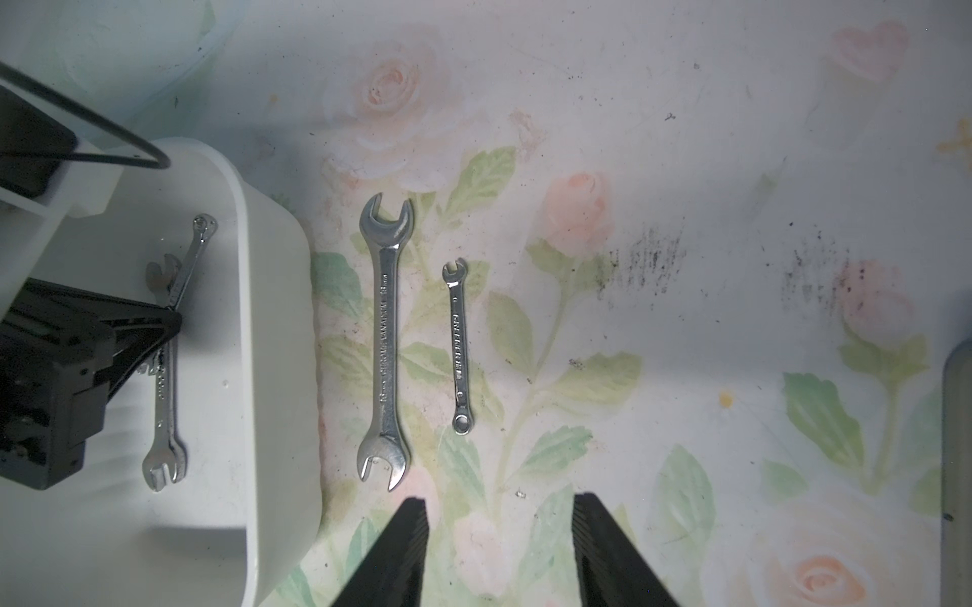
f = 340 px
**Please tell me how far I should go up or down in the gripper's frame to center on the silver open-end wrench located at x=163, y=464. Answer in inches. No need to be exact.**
For the arm to point straight at the silver open-end wrench located at x=163, y=464, its up/down shift in the end effector's frame is 4 inches down.

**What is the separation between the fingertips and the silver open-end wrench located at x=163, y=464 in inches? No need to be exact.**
The silver open-end wrench located at x=163, y=464 is 11 inches away.

